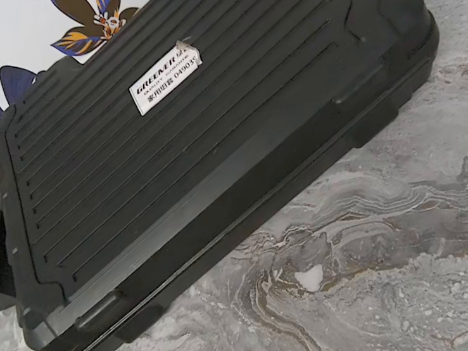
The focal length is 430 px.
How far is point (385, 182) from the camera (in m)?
0.315
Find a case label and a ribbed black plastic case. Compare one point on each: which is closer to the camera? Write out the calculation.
Case label: pixel (173, 68), depth ≈ 35.2 cm
Ribbed black plastic case: pixel (132, 195), depth ≈ 31.7 cm
Compare the depths: 31.7 < 35.2
Answer: ribbed black plastic case
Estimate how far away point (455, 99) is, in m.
0.315
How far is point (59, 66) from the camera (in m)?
0.437
